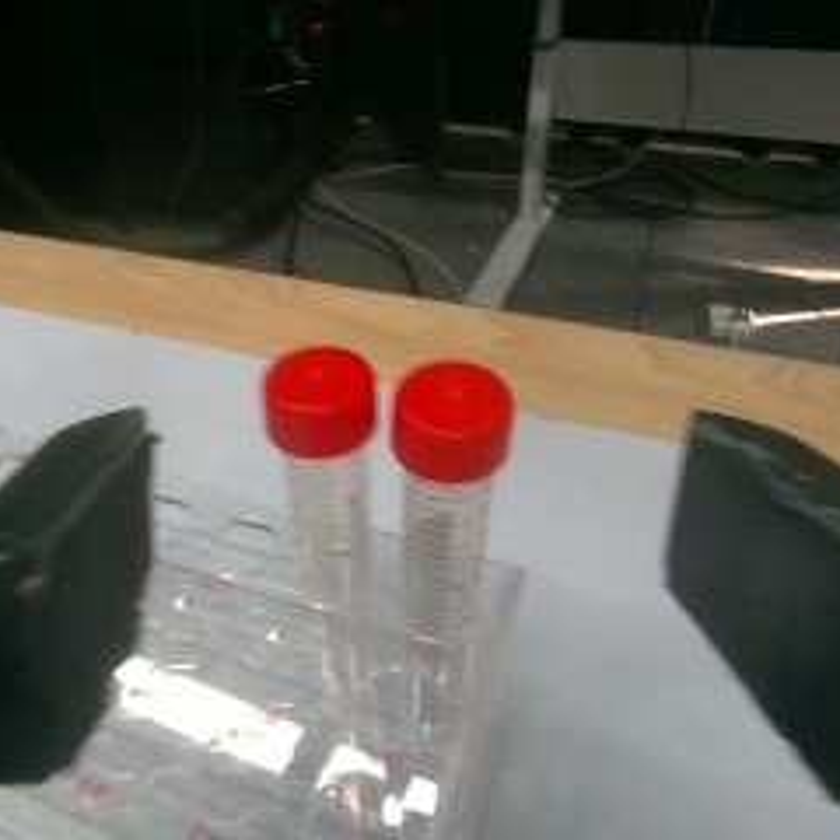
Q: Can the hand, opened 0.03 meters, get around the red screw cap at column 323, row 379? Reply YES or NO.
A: YES
